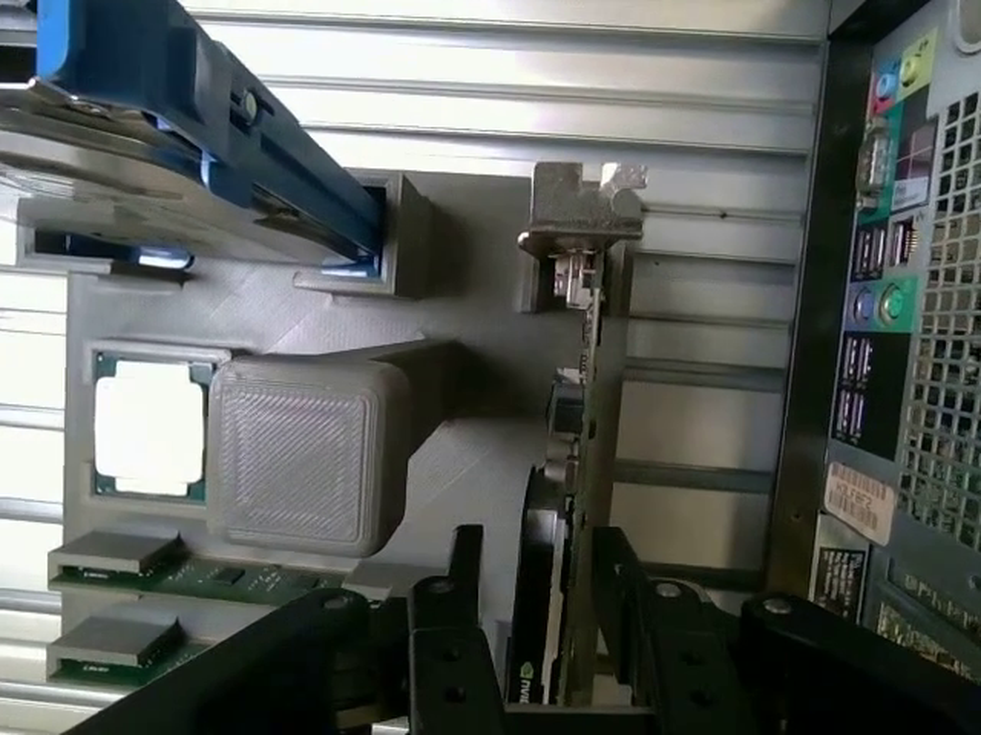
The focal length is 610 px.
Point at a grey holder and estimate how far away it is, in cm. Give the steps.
Position in the image: (308, 444)
Endpoints: (321, 553), (333, 356)
Span in the image = sqrt((333 - 321)^2 + (553 - 356)^2) = 197 px
True span ≈ 2.9 cm
Depth = focal length * true span / span in the image = 610 * 2.9 / 197 = 9.0 cm
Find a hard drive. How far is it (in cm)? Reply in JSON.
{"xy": [201, 138], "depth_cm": 8.5}
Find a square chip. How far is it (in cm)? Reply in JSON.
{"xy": [149, 434], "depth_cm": 22.0}
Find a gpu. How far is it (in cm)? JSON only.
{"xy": [590, 398], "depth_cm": 15.3}
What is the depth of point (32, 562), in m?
0.25
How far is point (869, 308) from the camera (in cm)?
18.8
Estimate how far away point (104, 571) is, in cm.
21.8
